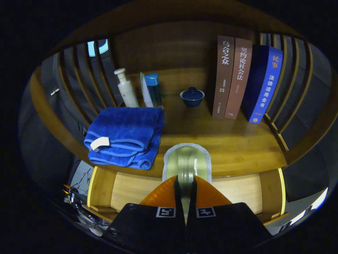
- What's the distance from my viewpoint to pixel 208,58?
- 30.8 cm, roughly.
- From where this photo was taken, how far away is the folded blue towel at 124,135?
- About 23.4 cm.
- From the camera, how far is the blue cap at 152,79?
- Roughly 28.8 cm.
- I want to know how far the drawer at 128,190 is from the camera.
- Roughly 30.0 cm.
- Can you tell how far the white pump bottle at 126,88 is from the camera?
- It's roughly 32.8 cm from the lens.
